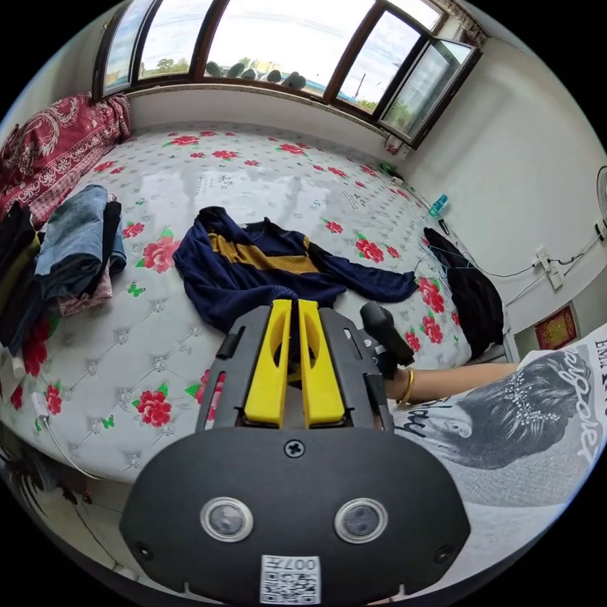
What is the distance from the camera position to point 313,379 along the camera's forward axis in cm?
7.5

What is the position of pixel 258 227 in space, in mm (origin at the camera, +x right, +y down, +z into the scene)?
(-161, -270, 638)

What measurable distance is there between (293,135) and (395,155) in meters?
1.101

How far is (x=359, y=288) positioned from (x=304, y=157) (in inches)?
45.08

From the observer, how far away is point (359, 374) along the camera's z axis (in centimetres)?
7.7

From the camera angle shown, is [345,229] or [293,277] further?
[345,229]

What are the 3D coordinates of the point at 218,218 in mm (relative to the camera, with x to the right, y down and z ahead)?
(-282, -282, 558)

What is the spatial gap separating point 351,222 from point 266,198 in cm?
42.0

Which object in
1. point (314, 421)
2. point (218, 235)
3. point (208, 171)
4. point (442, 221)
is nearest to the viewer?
point (314, 421)

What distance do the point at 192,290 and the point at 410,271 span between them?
871 millimetres

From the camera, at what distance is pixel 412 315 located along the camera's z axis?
693mm

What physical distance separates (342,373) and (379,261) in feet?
2.630

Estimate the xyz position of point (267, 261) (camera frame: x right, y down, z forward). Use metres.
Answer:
(-0.105, -0.126, 0.548)

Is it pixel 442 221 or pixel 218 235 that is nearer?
pixel 218 235

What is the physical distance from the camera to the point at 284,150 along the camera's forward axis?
3.656 ft

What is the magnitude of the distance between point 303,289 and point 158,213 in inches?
24.09

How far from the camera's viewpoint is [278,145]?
1145 millimetres

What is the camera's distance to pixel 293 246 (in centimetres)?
63.0

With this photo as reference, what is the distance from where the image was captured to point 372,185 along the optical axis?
1290 mm

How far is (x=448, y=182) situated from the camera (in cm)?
130.8

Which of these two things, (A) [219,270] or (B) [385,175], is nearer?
(A) [219,270]

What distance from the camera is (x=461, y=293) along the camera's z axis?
81.3cm

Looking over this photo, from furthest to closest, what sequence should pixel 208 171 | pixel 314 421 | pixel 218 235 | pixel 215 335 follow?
pixel 208 171 > pixel 218 235 > pixel 215 335 > pixel 314 421
